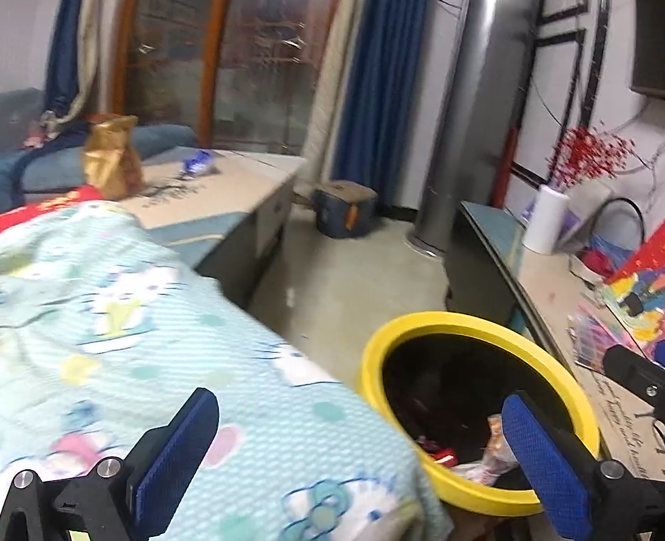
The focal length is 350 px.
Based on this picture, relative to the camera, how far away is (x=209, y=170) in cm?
124.4

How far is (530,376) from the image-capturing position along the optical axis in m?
0.377

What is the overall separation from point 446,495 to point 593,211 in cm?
106.7

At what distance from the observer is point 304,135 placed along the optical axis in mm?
2266

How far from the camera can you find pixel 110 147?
828mm

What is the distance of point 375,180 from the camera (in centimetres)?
201.4

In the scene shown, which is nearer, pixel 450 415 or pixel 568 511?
pixel 568 511

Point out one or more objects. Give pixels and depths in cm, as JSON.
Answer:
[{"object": "Hello Kitty blanket", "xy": [105, 331], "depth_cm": 24.3}]

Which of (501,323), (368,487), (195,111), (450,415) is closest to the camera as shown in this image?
(368,487)

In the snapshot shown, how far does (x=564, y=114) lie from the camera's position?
1.147 meters

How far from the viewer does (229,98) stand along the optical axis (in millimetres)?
2183

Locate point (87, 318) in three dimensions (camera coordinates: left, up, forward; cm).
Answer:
(21.4, -3.7, 25.1)

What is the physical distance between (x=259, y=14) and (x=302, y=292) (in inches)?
76.00

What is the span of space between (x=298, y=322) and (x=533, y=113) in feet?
4.960

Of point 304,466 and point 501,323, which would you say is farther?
point 501,323

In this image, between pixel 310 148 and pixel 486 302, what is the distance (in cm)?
144.0

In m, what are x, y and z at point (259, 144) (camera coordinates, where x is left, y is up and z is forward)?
(0.517, 0.884, 2.337)

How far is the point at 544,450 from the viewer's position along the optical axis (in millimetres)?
71
